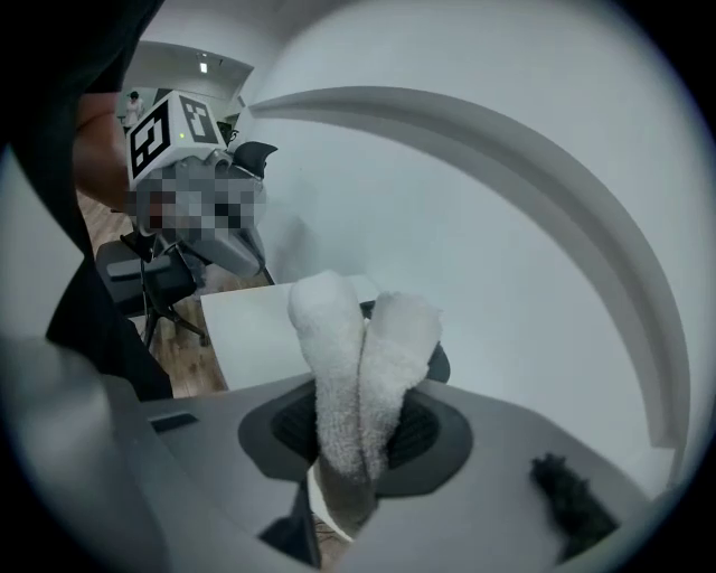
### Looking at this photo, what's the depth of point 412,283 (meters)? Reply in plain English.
Point 412,283 lies at roughly 0.625 meters from the camera.

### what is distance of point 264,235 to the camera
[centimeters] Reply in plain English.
Point 264,235 appears at a camera distance of 149.2 centimeters.

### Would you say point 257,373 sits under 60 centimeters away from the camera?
Yes.

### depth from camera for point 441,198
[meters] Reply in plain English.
The estimated depth of point 441,198 from the camera is 0.511 meters.

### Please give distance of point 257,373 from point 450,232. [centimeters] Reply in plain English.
The estimated distance from point 450,232 to point 257,373 is 64.4 centimeters.

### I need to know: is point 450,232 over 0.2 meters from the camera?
Yes.

